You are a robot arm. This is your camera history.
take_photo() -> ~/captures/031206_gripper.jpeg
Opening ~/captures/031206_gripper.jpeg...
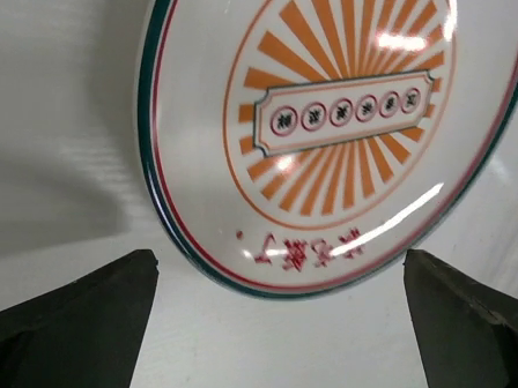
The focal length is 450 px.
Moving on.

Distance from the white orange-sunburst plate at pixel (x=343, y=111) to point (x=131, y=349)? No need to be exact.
4in
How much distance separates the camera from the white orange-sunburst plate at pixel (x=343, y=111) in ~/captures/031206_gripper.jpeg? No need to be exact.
7in
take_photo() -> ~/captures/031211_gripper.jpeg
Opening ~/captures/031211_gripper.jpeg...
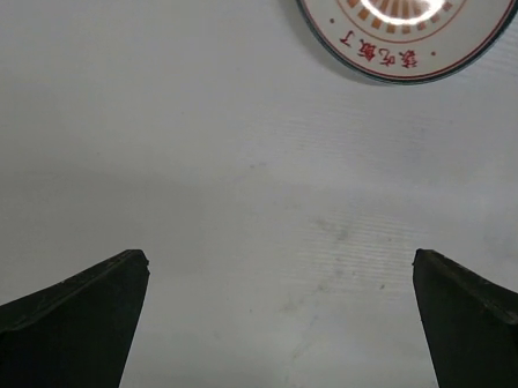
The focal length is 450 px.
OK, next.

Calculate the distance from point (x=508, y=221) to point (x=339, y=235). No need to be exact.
6in
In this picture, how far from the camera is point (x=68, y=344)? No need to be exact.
4in
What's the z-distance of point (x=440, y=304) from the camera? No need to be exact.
5in
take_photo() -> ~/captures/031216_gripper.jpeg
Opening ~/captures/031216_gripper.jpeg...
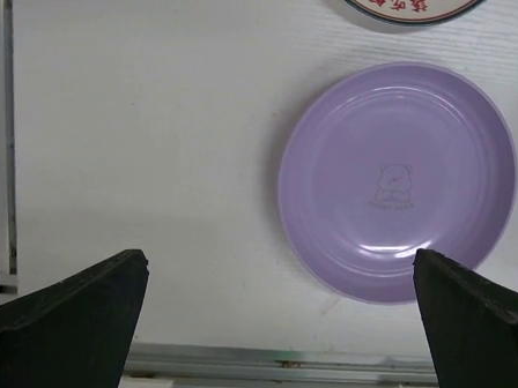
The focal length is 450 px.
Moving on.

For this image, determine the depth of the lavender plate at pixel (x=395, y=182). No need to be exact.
15in
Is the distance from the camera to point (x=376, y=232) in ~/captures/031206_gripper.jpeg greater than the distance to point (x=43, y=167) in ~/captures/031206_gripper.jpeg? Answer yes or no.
yes
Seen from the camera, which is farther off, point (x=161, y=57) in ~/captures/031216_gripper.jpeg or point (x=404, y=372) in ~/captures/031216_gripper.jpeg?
point (x=404, y=372) in ~/captures/031216_gripper.jpeg
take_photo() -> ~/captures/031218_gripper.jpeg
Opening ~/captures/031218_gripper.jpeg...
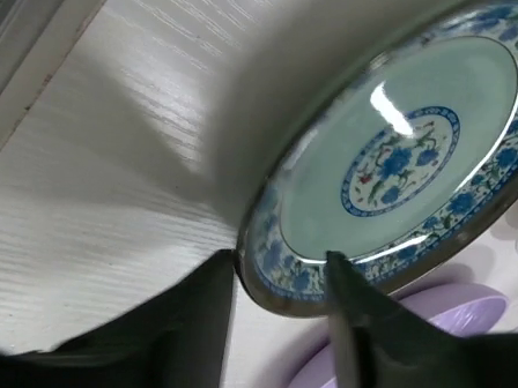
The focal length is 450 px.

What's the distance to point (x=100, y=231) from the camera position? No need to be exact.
5in
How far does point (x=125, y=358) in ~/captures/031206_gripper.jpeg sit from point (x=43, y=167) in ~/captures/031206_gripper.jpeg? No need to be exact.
2in
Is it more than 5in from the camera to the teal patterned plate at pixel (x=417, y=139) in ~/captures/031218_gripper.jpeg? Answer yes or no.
yes
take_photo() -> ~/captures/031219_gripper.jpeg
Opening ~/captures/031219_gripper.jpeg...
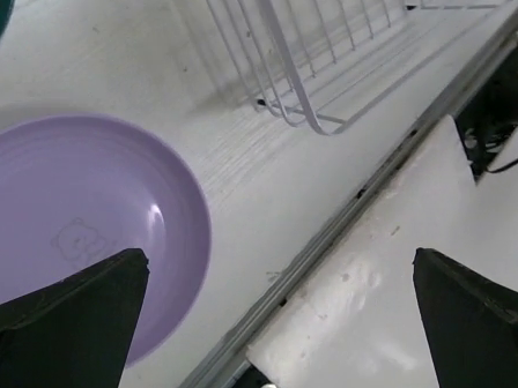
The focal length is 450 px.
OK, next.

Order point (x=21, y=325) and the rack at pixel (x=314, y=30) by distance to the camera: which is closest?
point (x=21, y=325)
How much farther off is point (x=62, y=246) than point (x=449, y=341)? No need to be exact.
9in
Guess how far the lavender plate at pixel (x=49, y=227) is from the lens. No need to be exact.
13in
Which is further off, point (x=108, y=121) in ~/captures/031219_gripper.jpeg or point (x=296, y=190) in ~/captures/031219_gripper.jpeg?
point (x=296, y=190) in ~/captures/031219_gripper.jpeg
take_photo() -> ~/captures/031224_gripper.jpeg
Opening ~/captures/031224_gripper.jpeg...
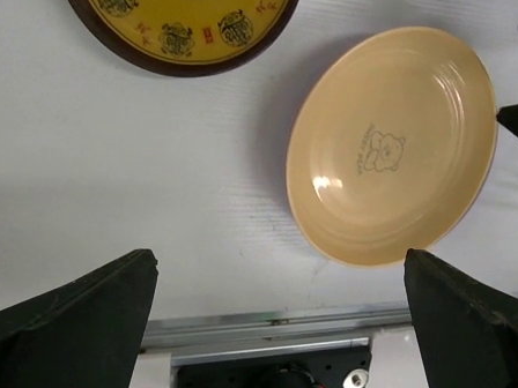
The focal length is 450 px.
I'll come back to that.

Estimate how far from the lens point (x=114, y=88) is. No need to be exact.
13in
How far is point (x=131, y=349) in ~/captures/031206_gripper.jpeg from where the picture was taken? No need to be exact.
5in
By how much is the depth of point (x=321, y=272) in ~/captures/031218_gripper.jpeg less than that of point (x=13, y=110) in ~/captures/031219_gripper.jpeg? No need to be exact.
5in
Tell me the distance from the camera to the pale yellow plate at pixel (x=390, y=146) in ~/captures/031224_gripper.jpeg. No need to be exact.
15in
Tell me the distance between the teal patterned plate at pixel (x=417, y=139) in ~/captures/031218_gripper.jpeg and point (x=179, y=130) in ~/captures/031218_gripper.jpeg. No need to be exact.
4in
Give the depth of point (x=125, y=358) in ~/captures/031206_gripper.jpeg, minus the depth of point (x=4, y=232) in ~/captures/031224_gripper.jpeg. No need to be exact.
-8in
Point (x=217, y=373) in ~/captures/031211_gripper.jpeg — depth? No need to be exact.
16in
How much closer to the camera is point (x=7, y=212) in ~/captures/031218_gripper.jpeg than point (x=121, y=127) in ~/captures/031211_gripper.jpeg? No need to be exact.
8in
